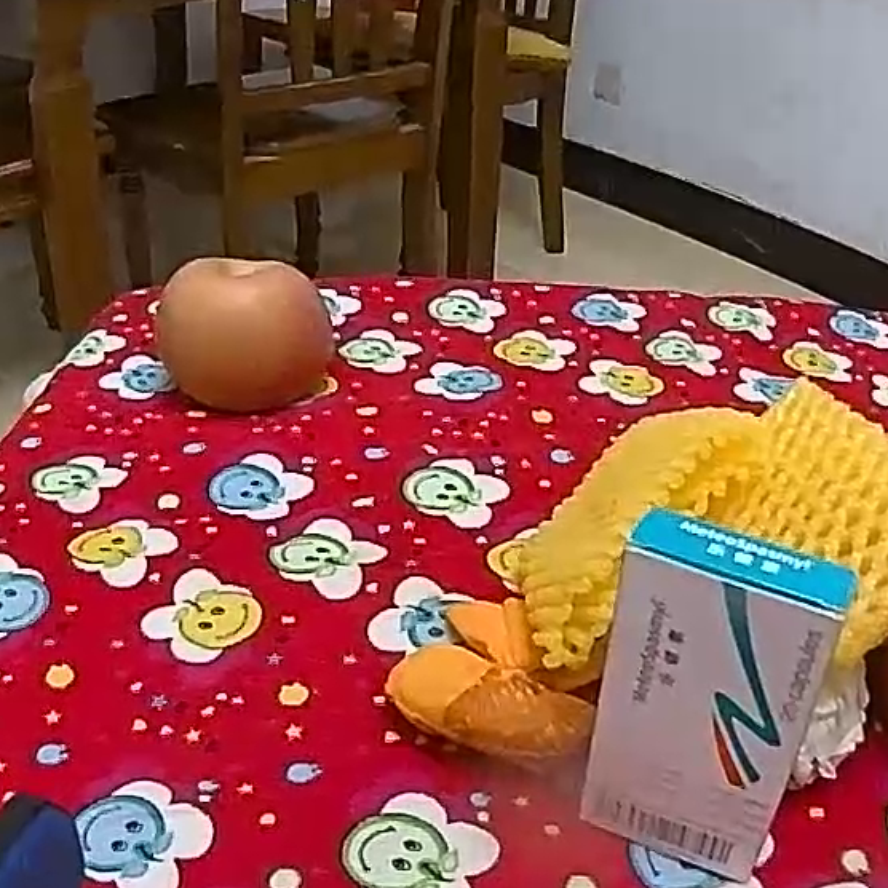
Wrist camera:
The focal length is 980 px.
Swinging the camera to the left, is the apple lost from view earlier or later than the middle of the current shot?
A. earlier B. later
B

If the robot shifts sideways to the camera's right, does it go away from or toward the apple?
A. toward B. away from
B

